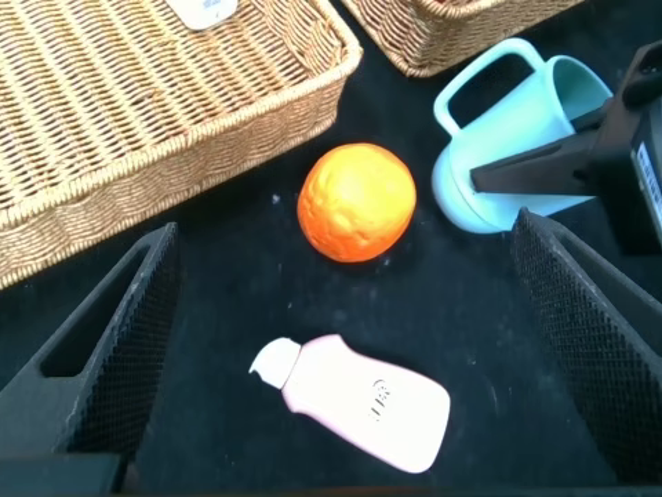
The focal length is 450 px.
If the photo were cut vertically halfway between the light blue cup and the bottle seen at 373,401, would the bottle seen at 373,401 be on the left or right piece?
left
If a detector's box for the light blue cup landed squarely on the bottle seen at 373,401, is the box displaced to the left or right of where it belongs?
left
